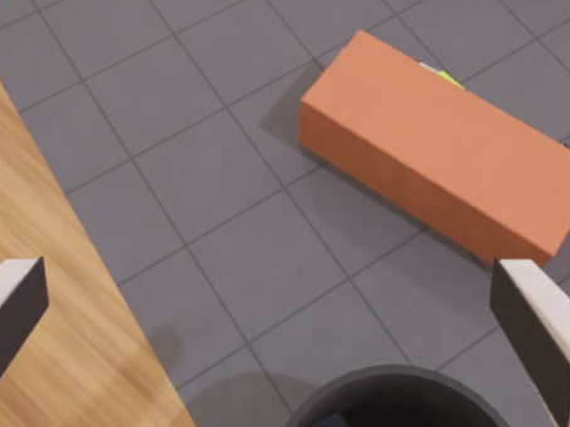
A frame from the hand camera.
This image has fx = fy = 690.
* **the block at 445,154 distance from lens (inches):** 12
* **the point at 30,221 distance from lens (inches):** 14
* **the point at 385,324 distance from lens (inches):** 13
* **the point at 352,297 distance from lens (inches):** 13
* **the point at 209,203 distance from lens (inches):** 14
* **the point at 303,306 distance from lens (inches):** 13
